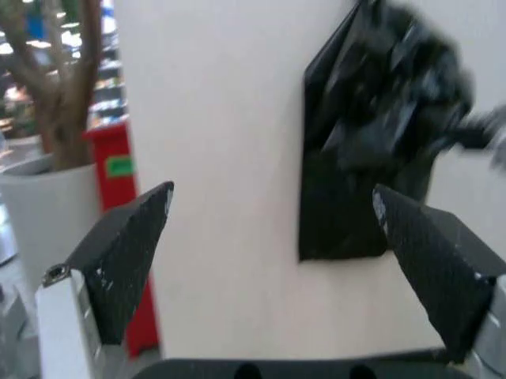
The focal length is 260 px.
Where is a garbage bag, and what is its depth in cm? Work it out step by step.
Position in the image: (389, 95)
Opposite edges: (304, 81), (424, 197)
Span in pixels = sqrt((424 - 304)^2 + (197 - 81)^2) = 167 px
Physical span: about 35.3 cm
Distance = focal length * physical span / span in pixels = 260 * 35.3 / 167 = 55.0 cm
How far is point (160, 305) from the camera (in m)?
0.67
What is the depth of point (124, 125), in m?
0.69
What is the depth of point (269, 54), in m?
0.55
